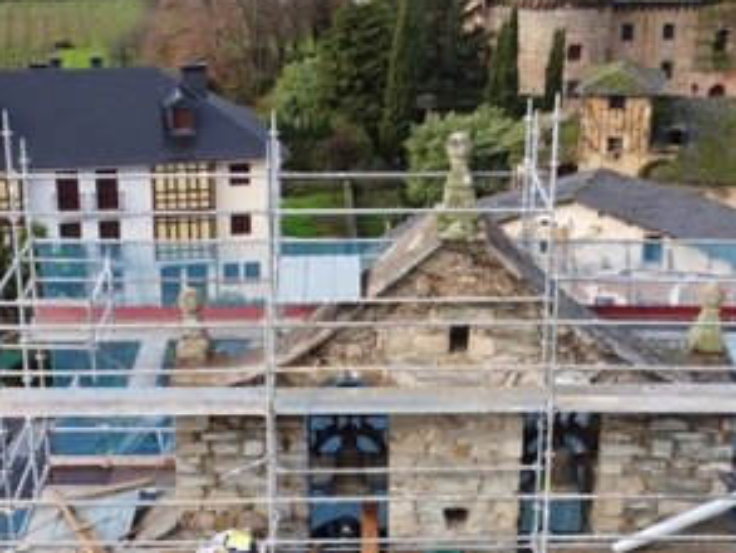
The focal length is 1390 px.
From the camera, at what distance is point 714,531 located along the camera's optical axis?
1479cm

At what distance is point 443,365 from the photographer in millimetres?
14226

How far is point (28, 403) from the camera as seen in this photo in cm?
1349

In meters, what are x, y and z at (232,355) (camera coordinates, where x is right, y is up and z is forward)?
(-1.53, -0.90, 15.73)

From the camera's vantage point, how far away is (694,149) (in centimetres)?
4541

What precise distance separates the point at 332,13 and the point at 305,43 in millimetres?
2200

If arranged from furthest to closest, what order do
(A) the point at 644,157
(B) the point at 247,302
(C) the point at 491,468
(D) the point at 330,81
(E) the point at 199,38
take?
(E) the point at 199,38
(D) the point at 330,81
(A) the point at 644,157
(B) the point at 247,302
(C) the point at 491,468

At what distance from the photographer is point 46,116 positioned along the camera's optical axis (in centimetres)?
4467

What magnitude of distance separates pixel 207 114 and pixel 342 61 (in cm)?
1011

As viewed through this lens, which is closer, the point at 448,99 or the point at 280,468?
the point at 280,468

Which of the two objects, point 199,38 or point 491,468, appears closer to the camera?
point 491,468

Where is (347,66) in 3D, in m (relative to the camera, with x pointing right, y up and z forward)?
(-0.76, 8.09, 54.21)

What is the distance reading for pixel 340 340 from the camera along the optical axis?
46.6ft

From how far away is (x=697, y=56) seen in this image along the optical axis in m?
64.0

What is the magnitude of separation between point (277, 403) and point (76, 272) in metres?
22.3

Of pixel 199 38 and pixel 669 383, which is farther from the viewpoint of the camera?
pixel 199 38

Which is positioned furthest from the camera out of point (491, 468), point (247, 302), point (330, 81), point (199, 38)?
point (199, 38)

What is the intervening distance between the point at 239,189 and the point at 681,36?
86.5 feet

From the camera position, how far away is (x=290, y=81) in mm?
56857

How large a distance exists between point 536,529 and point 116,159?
1252 inches

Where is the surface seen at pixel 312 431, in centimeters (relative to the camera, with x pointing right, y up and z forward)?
(-60, -168, 1505)

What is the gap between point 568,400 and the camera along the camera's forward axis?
13.6m

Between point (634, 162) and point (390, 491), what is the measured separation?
33.4m
